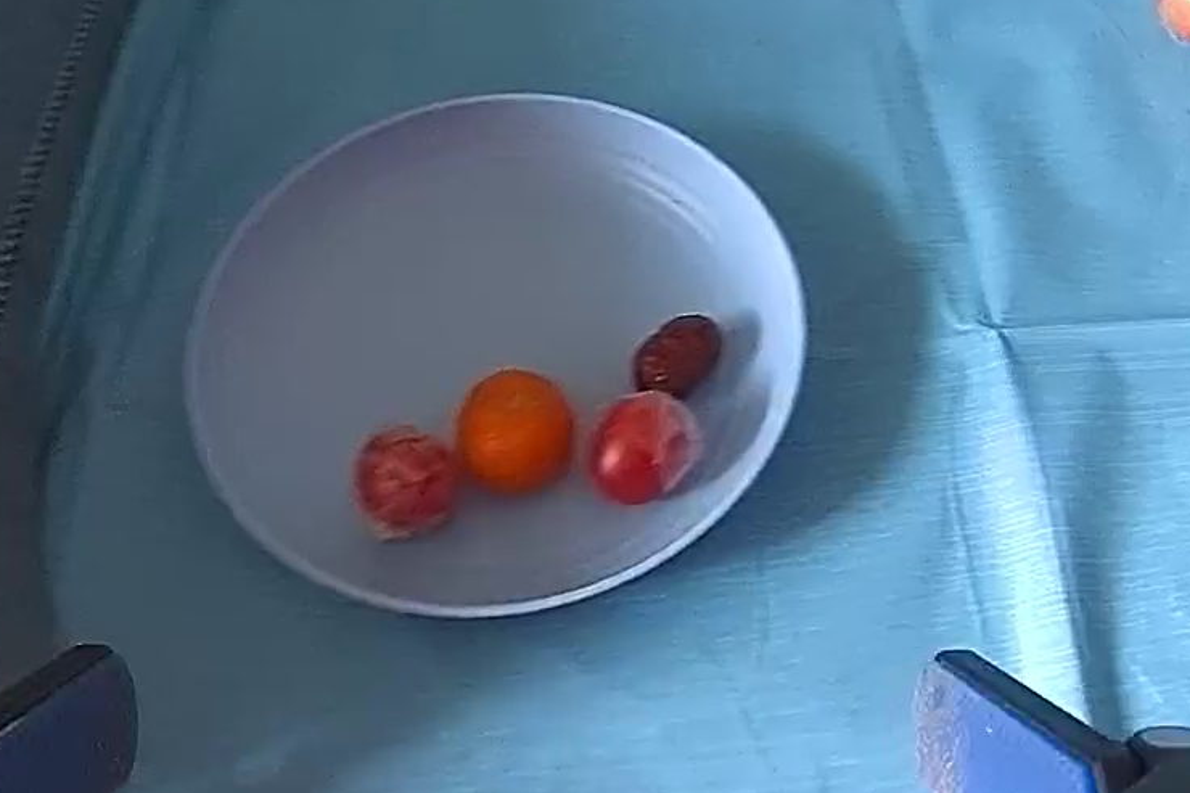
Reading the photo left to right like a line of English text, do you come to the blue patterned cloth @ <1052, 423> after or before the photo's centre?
after
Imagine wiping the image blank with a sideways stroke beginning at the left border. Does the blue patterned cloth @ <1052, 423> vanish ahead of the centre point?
no
